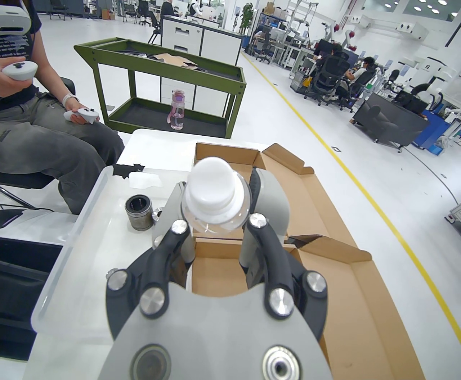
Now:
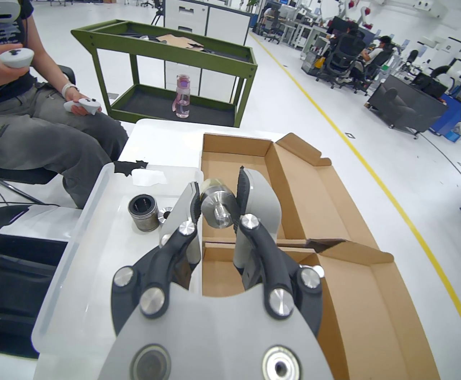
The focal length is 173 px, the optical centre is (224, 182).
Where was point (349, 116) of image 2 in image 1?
[335, 131]
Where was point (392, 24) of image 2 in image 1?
[375, 46]
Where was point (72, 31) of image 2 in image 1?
[75, 47]
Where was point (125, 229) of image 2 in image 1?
[120, 228]
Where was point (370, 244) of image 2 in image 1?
[348, 242]
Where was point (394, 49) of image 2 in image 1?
[377, 69]
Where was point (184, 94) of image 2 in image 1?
[178, 108]
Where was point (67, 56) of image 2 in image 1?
[66, 68]
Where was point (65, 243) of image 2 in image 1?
[60, 246]
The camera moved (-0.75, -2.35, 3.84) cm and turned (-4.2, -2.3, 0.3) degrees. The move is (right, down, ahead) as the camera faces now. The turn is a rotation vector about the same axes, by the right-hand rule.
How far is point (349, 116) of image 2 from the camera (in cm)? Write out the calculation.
In image 1: (335, 131)
Lens distortion: too large to triangulate
Depth by eye ≈ 254.2 cm
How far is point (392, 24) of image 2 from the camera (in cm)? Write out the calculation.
In image 1: (375, 46)
Lens distortion: too large to triangulate
Depth by eye ≈ 396.7 cm
